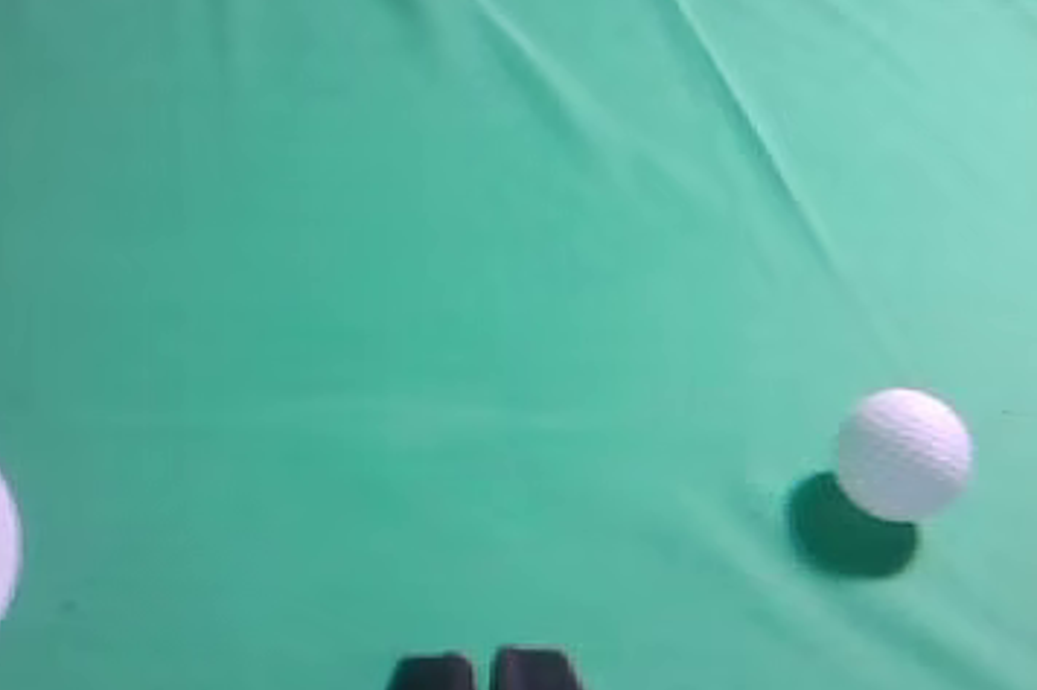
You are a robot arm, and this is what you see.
Q: Quick one: the ball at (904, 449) wider than 0.02 m?
A: yes
Q: which way would the ball have to go, left or right, to be in the middle of the frame horizontally?
A: left
